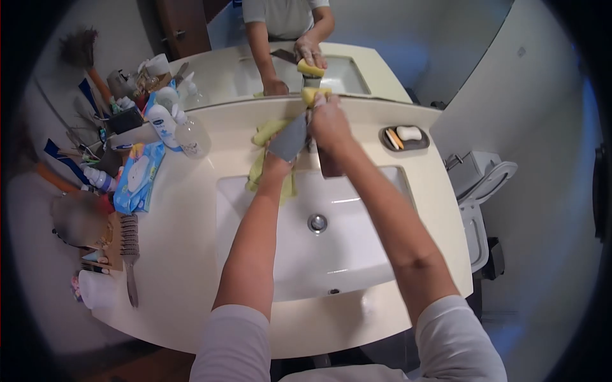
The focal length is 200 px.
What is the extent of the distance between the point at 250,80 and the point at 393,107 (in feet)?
2.145

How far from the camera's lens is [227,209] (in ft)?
1.548

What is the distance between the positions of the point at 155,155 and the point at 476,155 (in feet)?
4.597

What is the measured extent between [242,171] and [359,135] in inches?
13.65

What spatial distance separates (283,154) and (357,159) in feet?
0.434

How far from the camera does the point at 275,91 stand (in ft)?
1.732

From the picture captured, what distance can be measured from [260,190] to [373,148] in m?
0.351

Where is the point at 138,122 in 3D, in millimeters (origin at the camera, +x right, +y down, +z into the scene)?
(-483, -198, 372)

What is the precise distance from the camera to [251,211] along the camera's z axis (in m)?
0.335

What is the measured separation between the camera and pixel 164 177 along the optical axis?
0.443 meters

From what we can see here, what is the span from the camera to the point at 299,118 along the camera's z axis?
357 millimetres

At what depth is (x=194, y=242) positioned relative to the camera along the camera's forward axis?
38.7cm

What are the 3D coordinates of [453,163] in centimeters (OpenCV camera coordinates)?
(78.2, -15.6, 84.6)

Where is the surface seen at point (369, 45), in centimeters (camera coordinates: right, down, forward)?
(67.9, -165.2, 167.5)

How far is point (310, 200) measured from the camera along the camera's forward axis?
601mm

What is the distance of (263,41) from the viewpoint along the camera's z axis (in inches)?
21.71

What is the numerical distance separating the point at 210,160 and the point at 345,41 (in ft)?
7.567

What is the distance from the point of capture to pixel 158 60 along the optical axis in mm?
571
